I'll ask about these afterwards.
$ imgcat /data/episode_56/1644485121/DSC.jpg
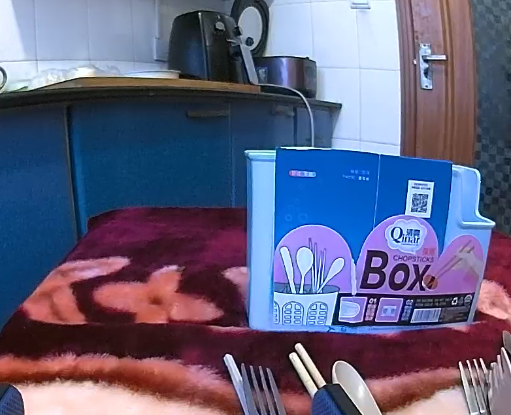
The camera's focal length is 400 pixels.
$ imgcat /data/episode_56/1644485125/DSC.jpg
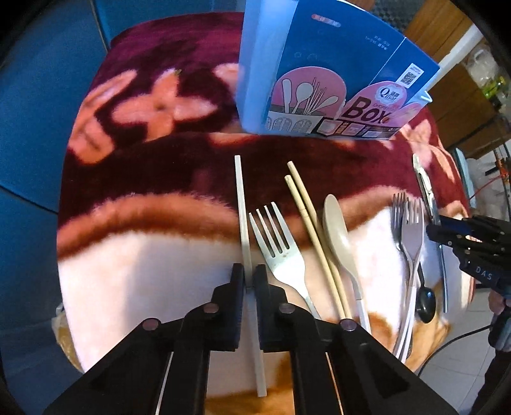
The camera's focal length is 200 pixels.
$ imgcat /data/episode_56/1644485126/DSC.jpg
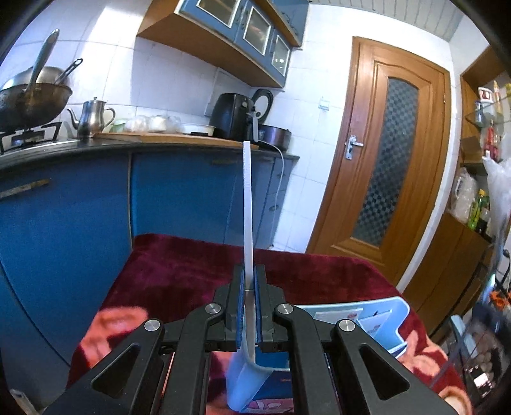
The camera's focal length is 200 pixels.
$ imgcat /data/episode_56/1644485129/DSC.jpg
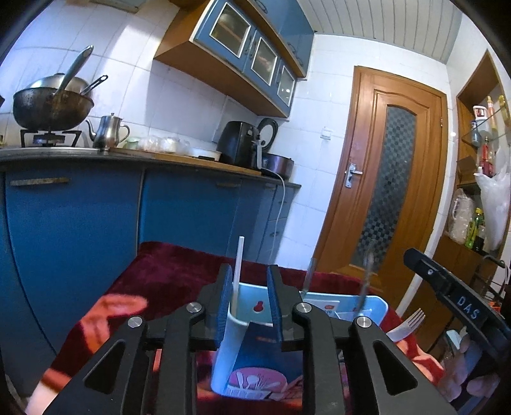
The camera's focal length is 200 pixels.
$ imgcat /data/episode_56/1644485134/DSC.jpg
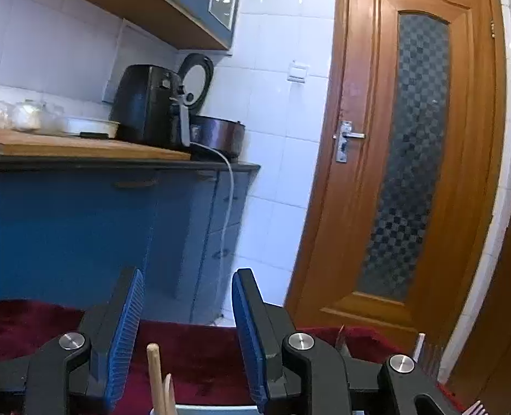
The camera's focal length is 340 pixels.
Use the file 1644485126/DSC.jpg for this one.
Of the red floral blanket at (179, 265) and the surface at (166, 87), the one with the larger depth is the surface at (166, 87).
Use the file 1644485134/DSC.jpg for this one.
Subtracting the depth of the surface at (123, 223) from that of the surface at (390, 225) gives 0.687 meters.
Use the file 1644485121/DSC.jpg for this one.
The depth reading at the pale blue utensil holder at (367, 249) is 0.252 meters.
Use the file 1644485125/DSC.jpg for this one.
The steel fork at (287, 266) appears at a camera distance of 0.127 meters.
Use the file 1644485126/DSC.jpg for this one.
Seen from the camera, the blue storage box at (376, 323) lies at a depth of 0.174 meters.
